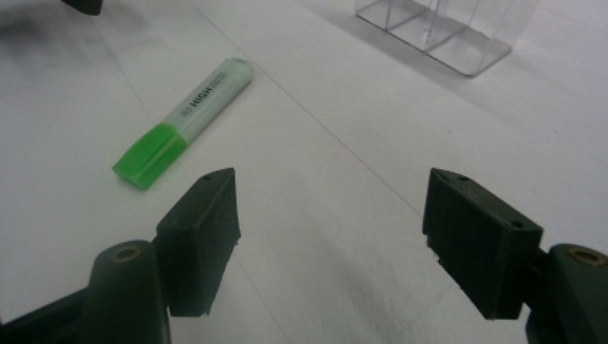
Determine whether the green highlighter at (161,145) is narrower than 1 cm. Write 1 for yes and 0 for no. 0
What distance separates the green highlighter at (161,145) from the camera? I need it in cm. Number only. 18.9
